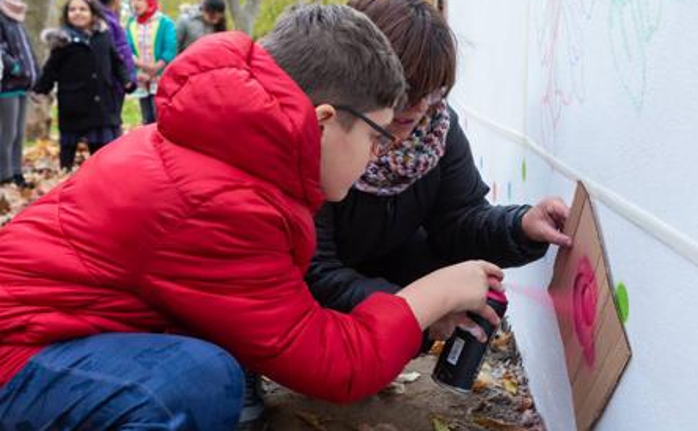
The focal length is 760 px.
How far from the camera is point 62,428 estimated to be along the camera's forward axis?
4.40 feet

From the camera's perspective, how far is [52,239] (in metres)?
1.36

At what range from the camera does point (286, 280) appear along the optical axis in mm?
1366

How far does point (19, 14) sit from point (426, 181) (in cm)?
462

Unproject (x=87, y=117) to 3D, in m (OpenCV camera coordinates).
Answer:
(-1.96, -0.74, 5.59)

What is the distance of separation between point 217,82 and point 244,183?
0.57ft

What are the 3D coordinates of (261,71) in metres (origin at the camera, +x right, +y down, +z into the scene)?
(-0.15, -0.24, 1.27)

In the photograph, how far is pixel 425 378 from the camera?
2421 mm

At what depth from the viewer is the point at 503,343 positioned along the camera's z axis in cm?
271

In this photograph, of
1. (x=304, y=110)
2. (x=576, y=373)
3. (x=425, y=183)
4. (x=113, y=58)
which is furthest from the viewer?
(x=113, y=58)

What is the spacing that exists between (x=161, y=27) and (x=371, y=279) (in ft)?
18.8

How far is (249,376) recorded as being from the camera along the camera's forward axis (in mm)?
2040

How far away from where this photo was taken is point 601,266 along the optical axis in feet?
4.89

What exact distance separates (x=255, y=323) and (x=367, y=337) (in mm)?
227

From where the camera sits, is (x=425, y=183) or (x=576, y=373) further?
(x=425, y=183)

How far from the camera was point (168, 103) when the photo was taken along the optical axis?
1.30m

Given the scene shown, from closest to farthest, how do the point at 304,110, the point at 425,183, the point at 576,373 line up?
the point at 304,110
the point at 576,373
the point at 425,183

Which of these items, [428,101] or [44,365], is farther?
[428,101]

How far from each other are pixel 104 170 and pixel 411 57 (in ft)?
2.38

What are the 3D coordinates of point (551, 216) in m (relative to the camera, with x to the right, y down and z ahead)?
(0.48, 0.00, 1.84)

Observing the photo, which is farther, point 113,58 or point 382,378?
point 113,58

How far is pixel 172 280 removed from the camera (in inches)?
51.3

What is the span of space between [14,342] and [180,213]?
40 centimetres
